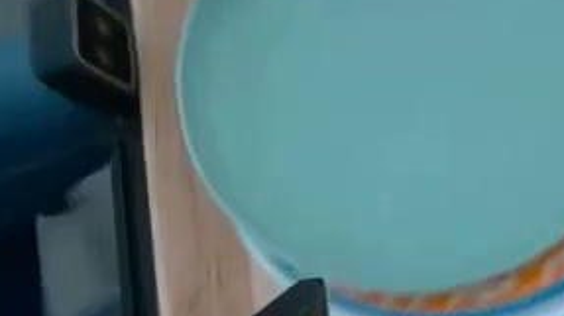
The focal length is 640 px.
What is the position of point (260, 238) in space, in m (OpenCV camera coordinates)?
(-0.008, 0.032, 0.256)

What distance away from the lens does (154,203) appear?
1.143 feet

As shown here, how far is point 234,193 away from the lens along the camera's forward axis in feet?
0.886

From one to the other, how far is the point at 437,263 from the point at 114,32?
21.8cm

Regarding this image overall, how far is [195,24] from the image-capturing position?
29.5 centimetres

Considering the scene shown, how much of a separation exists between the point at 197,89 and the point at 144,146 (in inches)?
3.24

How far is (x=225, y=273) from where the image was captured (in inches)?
12.65

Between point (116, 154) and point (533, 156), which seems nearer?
point (533, 156)

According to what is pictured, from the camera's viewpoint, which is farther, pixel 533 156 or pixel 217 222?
pixel 217 222

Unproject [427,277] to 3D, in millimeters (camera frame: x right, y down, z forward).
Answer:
(54, 45, 230)

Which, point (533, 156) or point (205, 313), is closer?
point (533, 156)

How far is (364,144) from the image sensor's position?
0.281 metres

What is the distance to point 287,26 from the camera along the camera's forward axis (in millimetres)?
305

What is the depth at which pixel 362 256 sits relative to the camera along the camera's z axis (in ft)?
0.816

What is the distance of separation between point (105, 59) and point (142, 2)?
5.9 cm

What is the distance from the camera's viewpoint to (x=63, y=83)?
335 mm

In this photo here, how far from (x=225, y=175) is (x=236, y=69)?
0.053 m

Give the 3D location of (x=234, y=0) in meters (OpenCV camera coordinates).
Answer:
(-0.020, -0.071, 0.303)

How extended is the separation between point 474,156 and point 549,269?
58 millimetres

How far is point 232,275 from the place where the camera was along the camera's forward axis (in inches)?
12.58

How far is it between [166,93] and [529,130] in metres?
0.200
